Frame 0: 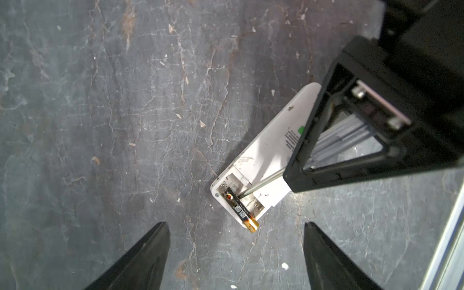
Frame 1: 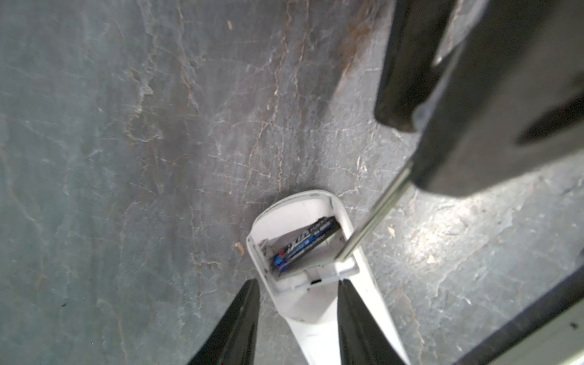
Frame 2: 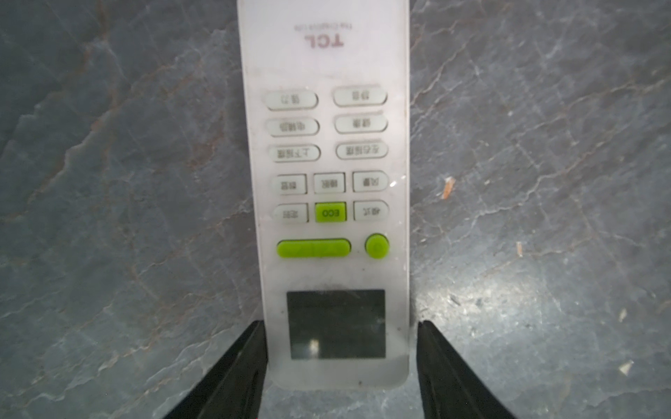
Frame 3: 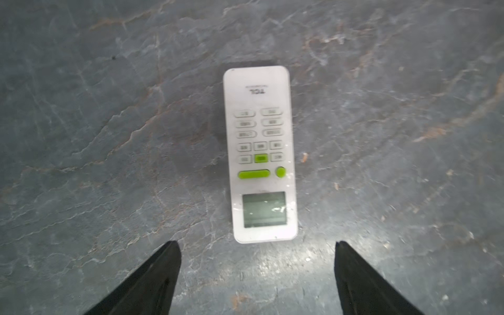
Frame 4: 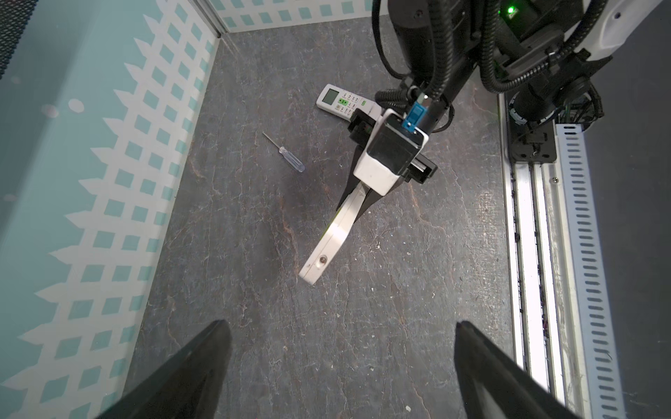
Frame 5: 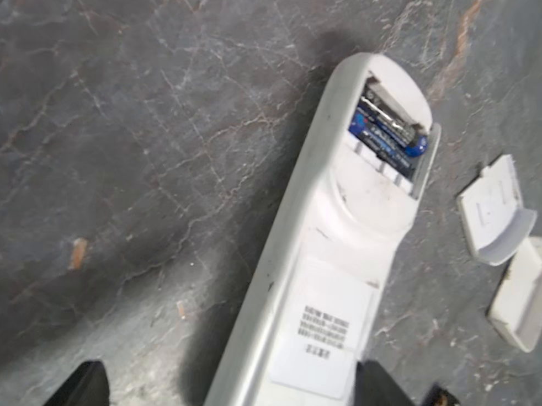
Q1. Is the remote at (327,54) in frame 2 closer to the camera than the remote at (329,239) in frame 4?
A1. Yep.

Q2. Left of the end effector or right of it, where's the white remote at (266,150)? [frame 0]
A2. Right.

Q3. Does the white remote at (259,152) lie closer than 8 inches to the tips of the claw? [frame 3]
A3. Yep.

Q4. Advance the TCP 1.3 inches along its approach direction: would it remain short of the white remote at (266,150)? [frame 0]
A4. Yep.

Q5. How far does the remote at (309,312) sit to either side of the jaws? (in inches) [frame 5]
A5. Right 1.2 inches.

